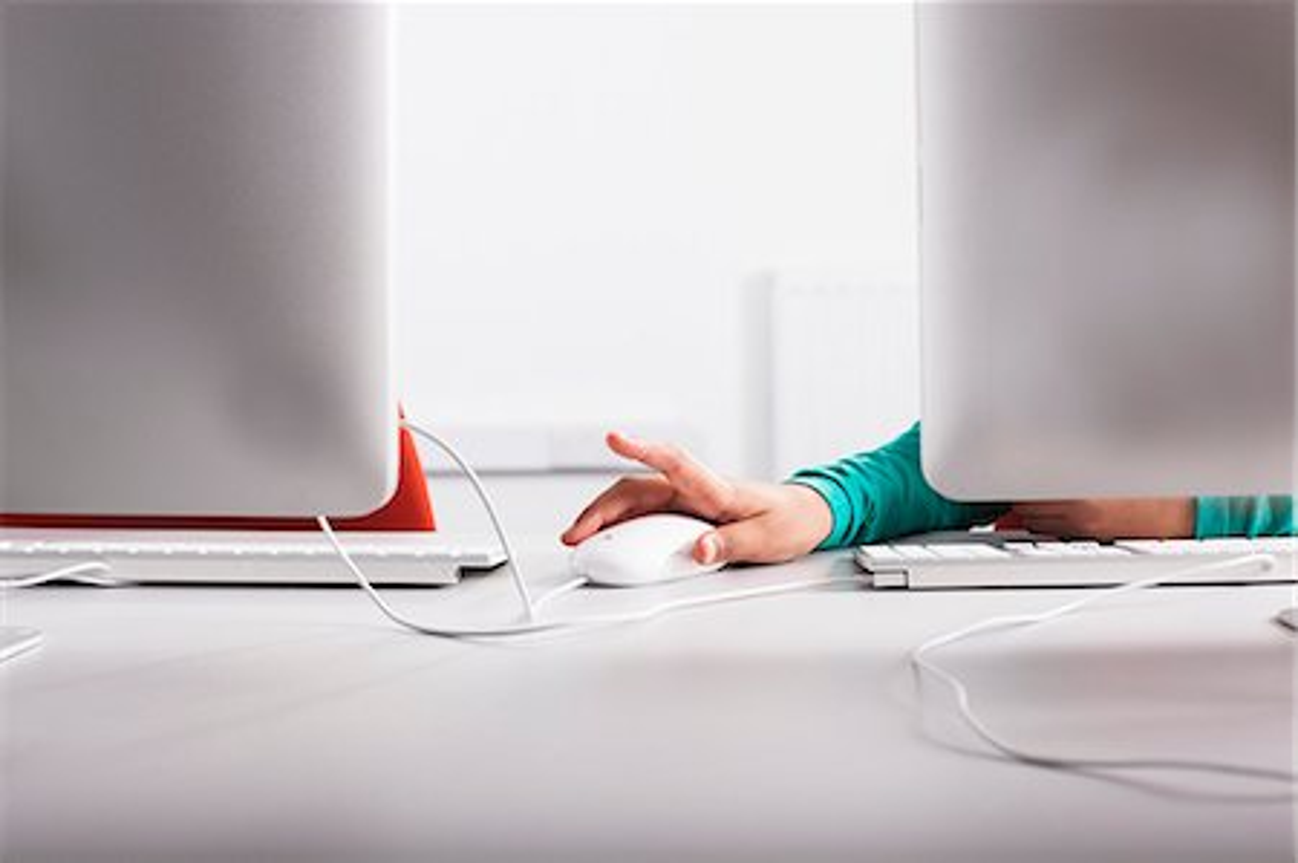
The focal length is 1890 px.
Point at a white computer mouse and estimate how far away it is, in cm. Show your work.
Location: (641, 552)
Edge pixels: (572, 564), (711, 529)
Span in pixels = sqrt((711 - 572)^2 + (564 - 529)^2) = 143 px
Actual span ≈ 10.5 cm
Depth = focal length * actual span / span in pixels = 1890 * 10.5 / 143 = 138.8 cm
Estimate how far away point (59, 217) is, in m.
1.121
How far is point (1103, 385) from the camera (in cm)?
108.3
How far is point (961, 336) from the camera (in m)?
1.092
